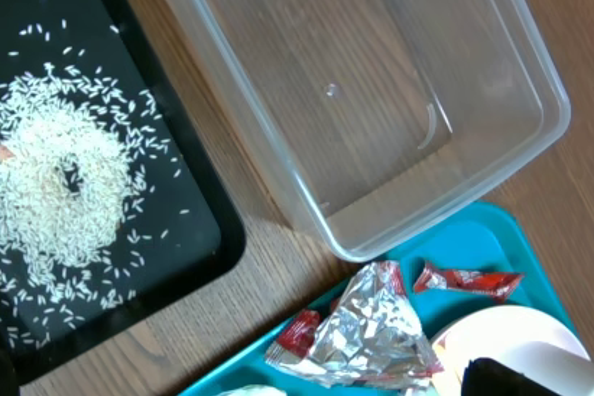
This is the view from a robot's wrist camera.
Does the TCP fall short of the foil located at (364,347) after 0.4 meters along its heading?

nope

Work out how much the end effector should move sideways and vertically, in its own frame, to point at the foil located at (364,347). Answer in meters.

0.089 meters to the right, then 0.161 meters down

